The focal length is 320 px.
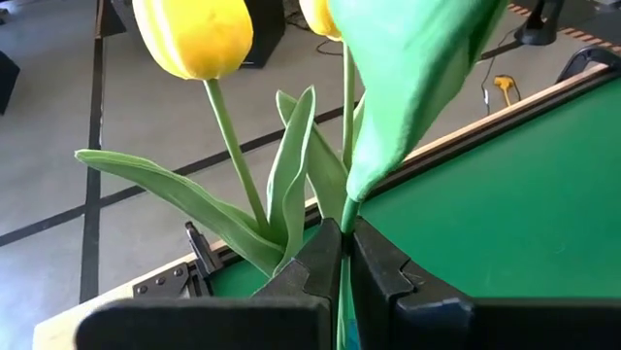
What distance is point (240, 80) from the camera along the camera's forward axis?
214.0cm

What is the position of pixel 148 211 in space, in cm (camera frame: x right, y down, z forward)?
(-78.3, 15.9, 149.0)

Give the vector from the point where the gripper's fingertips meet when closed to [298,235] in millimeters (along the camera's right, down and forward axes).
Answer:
(-17, 6, 28)

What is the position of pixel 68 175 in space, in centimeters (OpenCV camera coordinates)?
(-134.0, -1.4, 170.2)

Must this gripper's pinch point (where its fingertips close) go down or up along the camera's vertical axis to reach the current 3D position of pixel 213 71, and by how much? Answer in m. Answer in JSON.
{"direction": "up", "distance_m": 0.053}

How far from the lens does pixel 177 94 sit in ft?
6.888

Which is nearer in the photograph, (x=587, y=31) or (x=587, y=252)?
(x=587, y=252)

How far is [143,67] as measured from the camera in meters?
2.370

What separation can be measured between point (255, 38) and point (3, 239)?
1.718 metres

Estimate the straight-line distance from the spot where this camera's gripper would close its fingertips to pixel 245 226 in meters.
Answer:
0.043

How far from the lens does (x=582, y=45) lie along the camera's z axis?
6.732ft

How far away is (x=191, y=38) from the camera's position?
0.301 ft

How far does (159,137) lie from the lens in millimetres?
1828

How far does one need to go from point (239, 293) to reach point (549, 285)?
0.323 m

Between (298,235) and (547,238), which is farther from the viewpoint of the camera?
(547,238)

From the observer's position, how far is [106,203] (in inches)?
60.88

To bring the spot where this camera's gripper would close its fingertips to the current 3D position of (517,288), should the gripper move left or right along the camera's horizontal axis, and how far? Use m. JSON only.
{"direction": "right", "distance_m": 0.199}

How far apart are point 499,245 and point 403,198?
4.66 inches

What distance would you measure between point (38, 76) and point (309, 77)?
2161mm

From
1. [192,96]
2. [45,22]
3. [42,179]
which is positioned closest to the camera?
[42,179]

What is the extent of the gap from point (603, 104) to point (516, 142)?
0.554 feet

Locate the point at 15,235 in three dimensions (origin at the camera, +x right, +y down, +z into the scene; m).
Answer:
(-1.413, 0.273, 1.475)

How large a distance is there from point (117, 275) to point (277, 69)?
1573 mm

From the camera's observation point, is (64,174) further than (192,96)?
No

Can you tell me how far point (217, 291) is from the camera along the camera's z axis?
34.6 centimetres

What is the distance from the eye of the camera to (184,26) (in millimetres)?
90

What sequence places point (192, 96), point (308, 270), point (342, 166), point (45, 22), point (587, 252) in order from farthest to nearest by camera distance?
1. point (45, 22)
2. point (192, 96)
3. point (587, 252)
4. point (342, 166)
5. point (308, 270)
